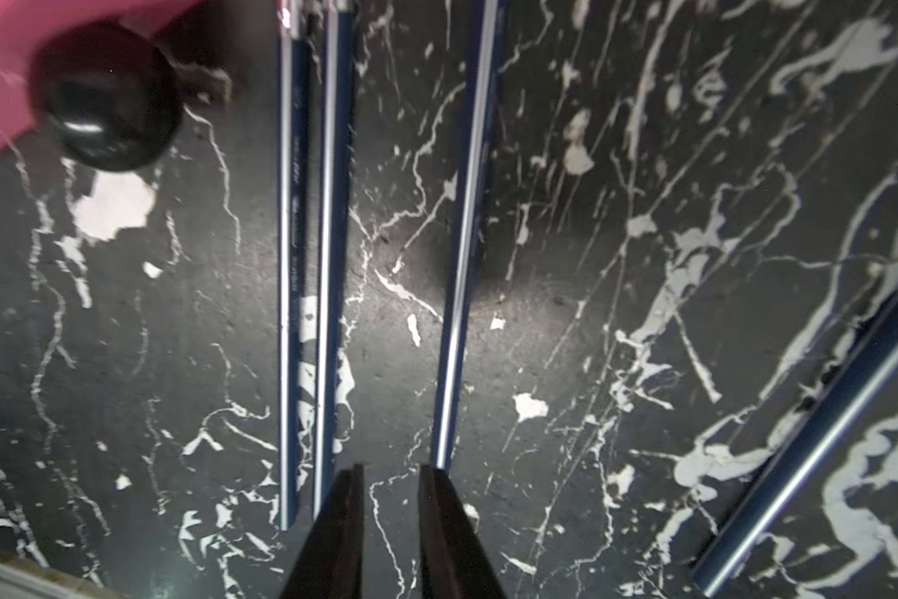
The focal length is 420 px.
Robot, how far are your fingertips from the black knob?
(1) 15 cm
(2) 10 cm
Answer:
2
